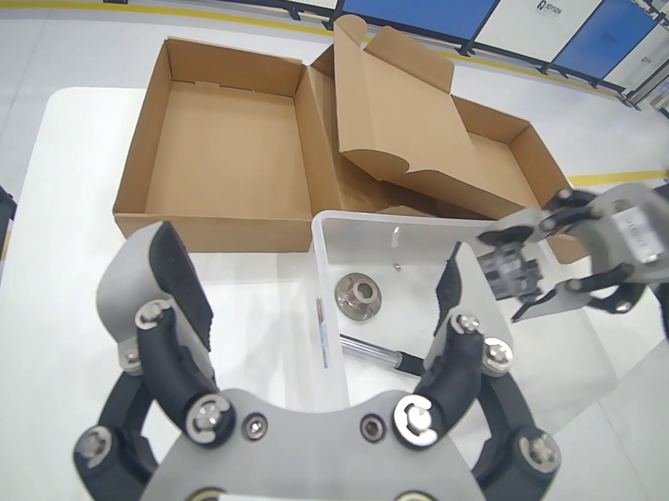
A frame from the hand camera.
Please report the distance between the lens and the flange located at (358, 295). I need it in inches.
~12.7 inches
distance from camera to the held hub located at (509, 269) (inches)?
~9.2 inches
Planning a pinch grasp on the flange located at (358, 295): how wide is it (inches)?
~2.2 inches
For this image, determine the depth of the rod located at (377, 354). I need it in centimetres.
~29.7 centimetres
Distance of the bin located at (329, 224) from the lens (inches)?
~10.8 inches
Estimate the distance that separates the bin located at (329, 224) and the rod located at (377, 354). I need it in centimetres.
~14.9 centimetres
